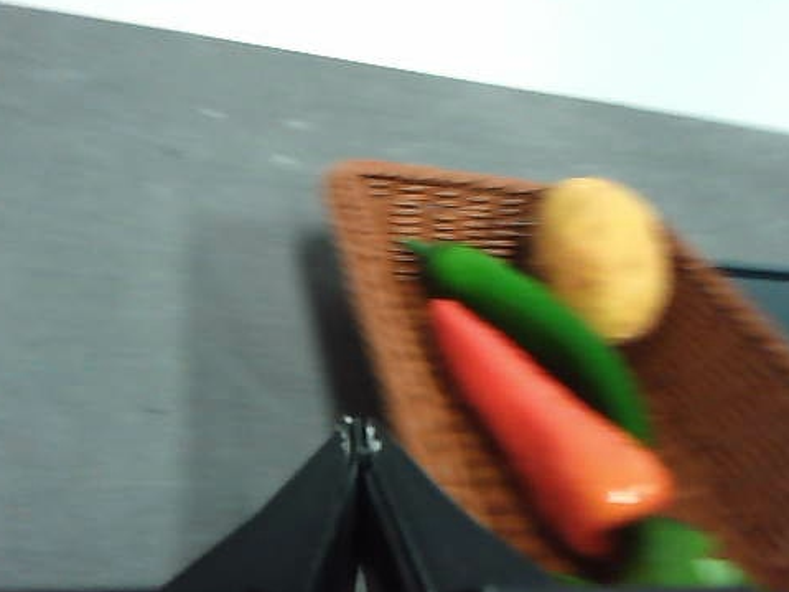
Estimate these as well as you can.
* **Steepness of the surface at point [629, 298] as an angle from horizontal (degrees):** 54
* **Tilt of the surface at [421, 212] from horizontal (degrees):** 69
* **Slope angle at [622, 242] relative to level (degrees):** 30
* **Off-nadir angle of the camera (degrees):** 58
